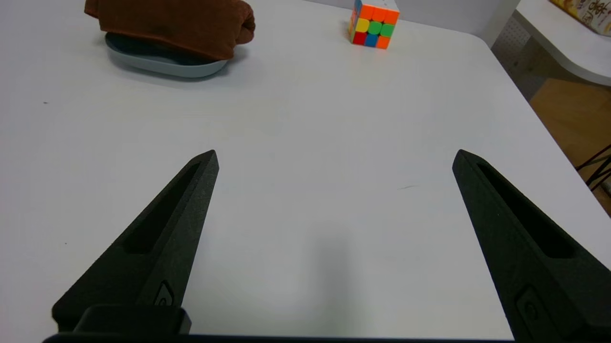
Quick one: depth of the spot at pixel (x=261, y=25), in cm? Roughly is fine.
Around 46 centimetres.
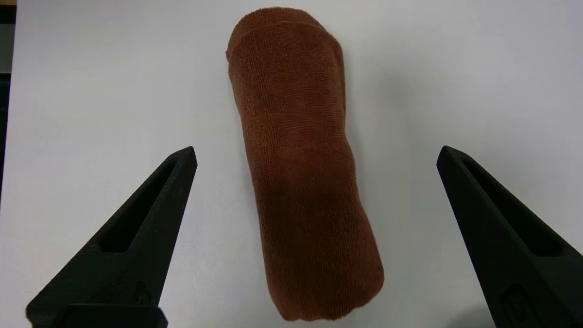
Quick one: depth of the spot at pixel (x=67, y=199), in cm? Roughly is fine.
Around 20 centimetres.
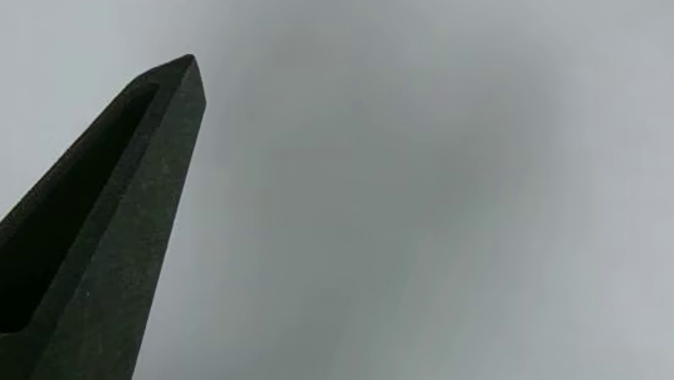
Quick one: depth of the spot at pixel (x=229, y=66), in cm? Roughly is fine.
Around 30 centimetres.
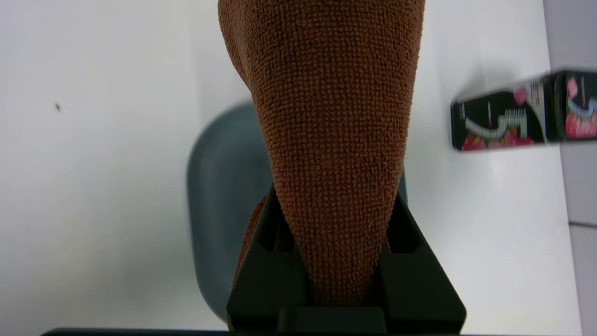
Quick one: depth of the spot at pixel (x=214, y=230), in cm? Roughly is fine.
Around 19 centimetres.
